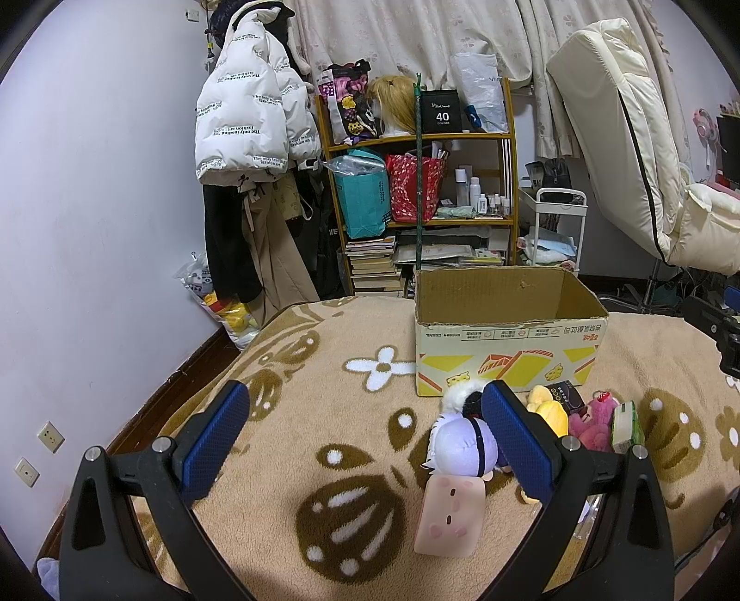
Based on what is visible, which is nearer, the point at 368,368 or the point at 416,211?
the point at 368,368

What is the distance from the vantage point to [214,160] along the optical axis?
61.6 centimetres

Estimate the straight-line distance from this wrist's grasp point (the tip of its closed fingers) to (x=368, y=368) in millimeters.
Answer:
283

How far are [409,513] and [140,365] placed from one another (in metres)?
1.114

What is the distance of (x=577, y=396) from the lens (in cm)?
26.7

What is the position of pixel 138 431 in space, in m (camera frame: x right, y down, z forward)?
(-0.899, 0.512, 0.765)

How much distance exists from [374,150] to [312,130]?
0.247 m

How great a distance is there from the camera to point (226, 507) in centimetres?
22.8

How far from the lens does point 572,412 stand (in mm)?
256

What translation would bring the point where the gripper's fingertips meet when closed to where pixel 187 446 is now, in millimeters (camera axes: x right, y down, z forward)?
(-51, 7, -68)

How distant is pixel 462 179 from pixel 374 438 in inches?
39.27

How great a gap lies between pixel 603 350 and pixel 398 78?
1.065 meters

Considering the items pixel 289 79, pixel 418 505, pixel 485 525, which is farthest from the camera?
pixel 289 79

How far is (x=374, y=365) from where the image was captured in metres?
0.409

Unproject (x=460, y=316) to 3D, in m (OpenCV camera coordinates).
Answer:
(0.150, 0.024, 0.435)

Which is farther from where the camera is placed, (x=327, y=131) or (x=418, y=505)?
(x=327, y=131)

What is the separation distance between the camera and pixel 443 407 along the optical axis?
0.301 meters

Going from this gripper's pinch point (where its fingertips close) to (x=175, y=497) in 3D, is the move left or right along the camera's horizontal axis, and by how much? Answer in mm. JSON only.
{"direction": "left", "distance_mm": 44}

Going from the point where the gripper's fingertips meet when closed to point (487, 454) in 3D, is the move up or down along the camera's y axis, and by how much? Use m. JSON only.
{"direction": "down", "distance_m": 0.110}

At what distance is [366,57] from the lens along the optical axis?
2.878ft

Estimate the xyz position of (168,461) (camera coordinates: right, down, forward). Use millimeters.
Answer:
(-55, 44, 55)

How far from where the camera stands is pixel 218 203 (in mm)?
879

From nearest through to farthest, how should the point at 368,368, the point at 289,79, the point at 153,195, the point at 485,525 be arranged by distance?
1. the point at 485,525
2. the point at 368,368
3. the point at 289,79
4. the point at 153,195

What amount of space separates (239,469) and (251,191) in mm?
923

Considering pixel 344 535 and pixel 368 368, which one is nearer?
pixel 344 535

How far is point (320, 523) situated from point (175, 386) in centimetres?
109.7

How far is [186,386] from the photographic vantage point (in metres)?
1.033
